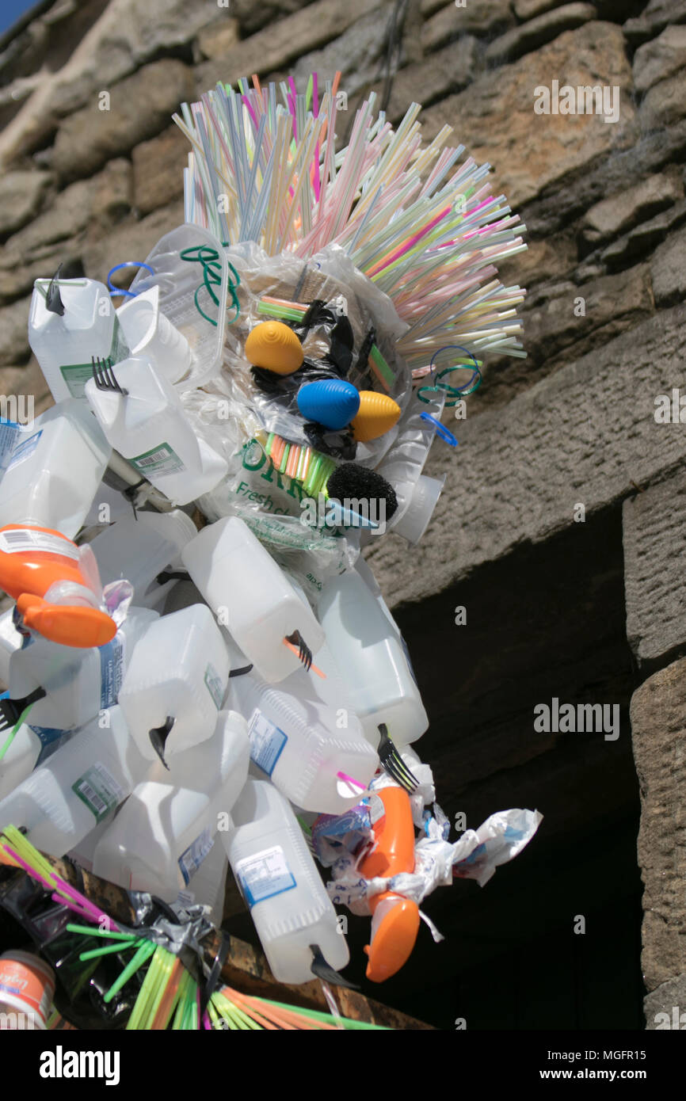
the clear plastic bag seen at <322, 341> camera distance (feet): 7
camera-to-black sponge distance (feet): 7
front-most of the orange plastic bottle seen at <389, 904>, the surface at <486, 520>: orange plastic bottle seen at <389, 904>
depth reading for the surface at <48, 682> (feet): 6
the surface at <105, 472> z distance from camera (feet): 6
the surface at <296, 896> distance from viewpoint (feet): 6
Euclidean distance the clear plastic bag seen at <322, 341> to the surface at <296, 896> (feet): 2
